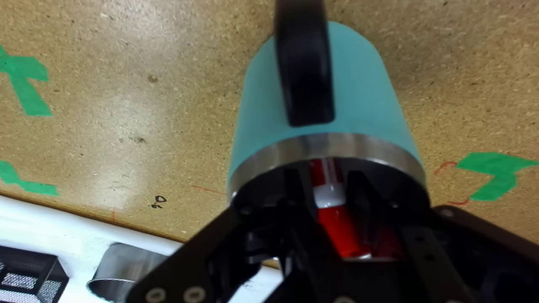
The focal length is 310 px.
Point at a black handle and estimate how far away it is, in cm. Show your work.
Position in the image: (302, 40)
Endpoints: (278, 64), (330, 59)
Apparent size = sqrt((330 - 278)^2 + (64 - 59)^2) = 52 px
Physical size: about 1.8 cm
Depth = focal length * physical size / apparent size = 310 * 1.8 / 52 = 10.7 cm
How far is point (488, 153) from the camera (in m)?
0.248
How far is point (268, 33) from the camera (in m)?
0.190
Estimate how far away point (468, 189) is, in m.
0.282
